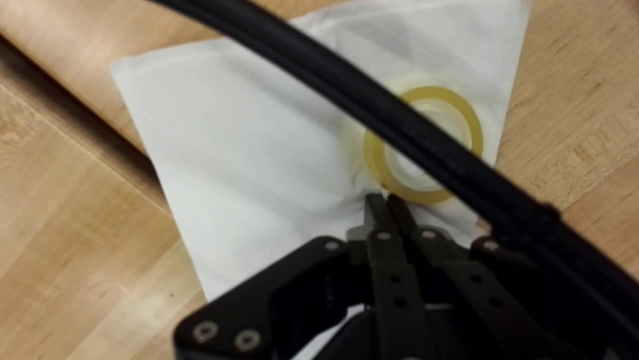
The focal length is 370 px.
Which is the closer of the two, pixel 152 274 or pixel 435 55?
pixel 435 55

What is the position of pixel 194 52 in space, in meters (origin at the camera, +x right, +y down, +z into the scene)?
(-0.052, -0.053, 0.153)

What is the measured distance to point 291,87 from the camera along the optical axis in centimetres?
15.6

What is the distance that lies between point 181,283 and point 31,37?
12.9 cm

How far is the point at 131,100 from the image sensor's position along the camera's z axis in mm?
159

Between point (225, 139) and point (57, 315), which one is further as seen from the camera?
point (57, 315)

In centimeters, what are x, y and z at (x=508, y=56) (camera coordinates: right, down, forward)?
(8.1, -5.3, 15.7)

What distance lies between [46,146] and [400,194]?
0.533ft

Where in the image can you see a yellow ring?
(437, 93)

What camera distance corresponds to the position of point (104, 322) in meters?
0.20

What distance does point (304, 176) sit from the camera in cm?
16.9

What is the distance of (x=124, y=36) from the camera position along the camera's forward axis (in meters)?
0.15

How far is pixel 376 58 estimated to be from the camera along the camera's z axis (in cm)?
15.6

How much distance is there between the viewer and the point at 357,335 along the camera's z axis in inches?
3.34

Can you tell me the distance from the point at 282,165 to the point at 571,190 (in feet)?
0.47

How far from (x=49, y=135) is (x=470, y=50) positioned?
0.623 feet

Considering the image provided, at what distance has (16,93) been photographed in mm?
160
